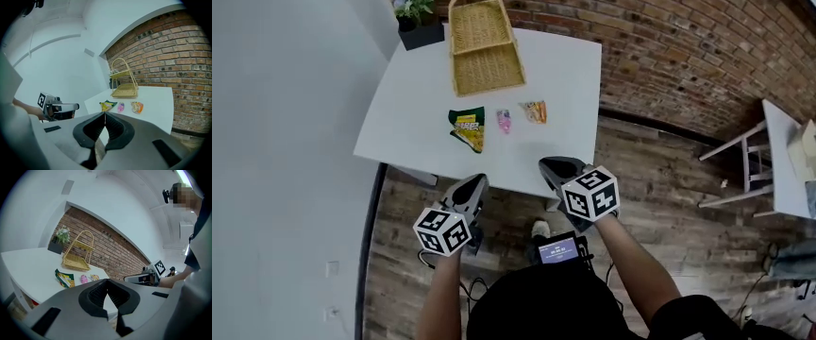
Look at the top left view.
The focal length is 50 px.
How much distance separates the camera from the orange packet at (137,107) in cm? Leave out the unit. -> 23.1
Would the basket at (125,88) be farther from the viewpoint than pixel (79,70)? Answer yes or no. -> no
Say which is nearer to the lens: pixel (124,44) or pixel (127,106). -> pixel (127,106)
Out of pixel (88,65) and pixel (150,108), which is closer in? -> pixel (150,108)
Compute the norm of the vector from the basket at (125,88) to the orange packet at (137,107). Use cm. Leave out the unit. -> 33.3
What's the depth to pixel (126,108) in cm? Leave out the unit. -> 30.9
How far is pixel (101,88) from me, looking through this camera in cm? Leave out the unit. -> 103.8
